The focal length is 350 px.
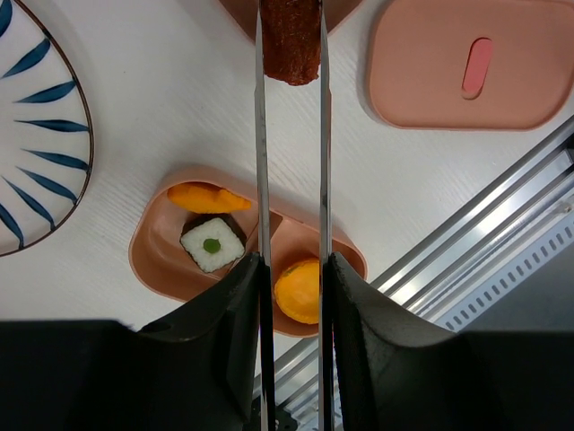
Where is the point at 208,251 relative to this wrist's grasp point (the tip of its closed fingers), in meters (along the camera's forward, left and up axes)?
(0.132, 0.068, -0.010)

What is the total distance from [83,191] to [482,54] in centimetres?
32.3

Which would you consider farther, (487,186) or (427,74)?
(487,186)

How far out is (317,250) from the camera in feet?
1.06

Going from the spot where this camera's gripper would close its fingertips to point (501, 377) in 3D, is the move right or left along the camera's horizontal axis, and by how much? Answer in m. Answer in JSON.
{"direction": "right", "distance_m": 0.018}

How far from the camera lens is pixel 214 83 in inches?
10.07

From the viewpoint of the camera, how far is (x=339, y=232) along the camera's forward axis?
0.31 m

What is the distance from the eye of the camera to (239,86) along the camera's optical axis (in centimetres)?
26.0

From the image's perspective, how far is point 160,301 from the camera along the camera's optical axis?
0.32m

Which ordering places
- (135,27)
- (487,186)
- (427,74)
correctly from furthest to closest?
(487,186), (427,74), (135,27)

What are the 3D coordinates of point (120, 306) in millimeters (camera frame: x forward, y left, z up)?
(316, 155, -82)

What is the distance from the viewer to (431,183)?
1.068ft

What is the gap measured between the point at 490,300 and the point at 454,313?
0.148 feet

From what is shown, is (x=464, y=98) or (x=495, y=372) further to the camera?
(x=464, y=98)

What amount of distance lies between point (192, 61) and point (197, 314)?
0.22 meters

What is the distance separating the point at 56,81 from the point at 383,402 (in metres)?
0.27

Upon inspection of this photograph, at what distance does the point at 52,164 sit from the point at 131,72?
88 millimetres

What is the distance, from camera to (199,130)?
267mm

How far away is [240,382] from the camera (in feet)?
0.33

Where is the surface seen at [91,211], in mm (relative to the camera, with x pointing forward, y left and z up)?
(276, 159, 4)

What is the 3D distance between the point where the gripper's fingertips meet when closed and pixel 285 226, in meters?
0.15

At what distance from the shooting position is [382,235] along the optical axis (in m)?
0.34

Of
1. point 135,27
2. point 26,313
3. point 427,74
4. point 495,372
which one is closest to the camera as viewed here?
point 495,372

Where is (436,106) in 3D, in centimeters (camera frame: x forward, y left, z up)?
(28.8, -12.0, 9.1)

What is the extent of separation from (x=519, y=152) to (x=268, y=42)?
286mm

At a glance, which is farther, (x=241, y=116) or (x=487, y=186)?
(x=487, y=186)

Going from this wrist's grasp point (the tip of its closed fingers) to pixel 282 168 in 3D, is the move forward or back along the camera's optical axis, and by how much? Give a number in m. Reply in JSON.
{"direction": "forward", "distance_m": 0.143}
